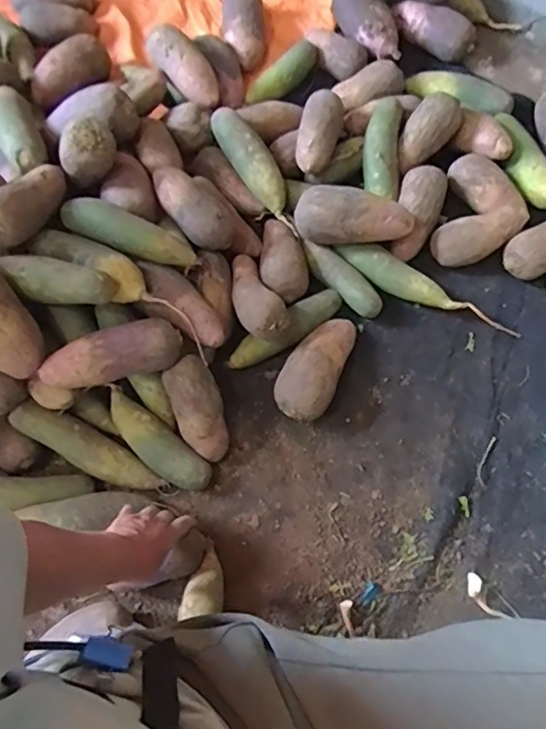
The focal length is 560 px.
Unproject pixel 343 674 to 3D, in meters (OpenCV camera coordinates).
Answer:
(0.049, 0.214, 0.384)

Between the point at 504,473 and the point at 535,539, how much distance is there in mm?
93

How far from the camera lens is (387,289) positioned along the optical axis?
0.86 meters

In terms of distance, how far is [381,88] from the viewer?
93.3 cm

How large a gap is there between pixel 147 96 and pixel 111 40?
0.987 ft

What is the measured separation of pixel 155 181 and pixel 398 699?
0.69 metres

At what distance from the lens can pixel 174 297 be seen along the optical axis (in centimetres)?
77.1

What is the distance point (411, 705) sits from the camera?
14.20 inches

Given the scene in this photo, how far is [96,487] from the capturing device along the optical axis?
747 millimetres

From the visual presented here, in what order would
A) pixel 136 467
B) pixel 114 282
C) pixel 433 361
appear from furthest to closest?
pixel 433 361, pixel 136 467, pixel 114 282

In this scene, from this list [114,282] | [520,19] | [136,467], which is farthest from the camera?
[520,19]

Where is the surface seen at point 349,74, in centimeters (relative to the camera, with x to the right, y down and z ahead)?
(13.1, -50.1, 96.2)

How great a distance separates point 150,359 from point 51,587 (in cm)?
33.8

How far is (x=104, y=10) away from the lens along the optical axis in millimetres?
1031

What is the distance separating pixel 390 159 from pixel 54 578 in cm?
73.4

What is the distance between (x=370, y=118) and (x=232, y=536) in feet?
2.18

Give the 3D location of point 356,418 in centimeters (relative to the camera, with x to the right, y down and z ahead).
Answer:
(12.2, 7.9, 81.0)

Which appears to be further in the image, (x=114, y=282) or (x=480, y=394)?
(x=480, y=394)

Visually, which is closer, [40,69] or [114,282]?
[114,282]

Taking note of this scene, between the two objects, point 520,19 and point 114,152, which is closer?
point 114,152

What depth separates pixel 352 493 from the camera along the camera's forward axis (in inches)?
30.45

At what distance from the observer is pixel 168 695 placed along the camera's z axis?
13.90 inches

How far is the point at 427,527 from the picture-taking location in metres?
0.75
